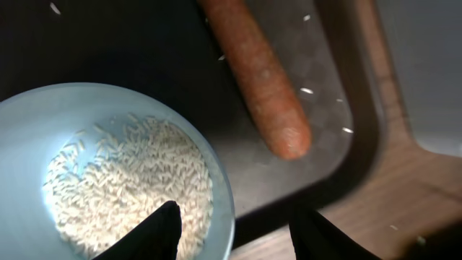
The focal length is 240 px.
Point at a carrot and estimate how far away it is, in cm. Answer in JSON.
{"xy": [260, 72], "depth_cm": 11.7}
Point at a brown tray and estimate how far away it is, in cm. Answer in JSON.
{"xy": [108, 43], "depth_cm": 13.0}
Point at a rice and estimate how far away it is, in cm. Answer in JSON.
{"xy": [130, 188], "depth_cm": 13.5}
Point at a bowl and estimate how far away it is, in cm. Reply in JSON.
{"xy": [32, 126], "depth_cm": 11.1}
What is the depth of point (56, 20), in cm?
12.5
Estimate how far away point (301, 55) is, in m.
0.142
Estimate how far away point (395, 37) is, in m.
0.140
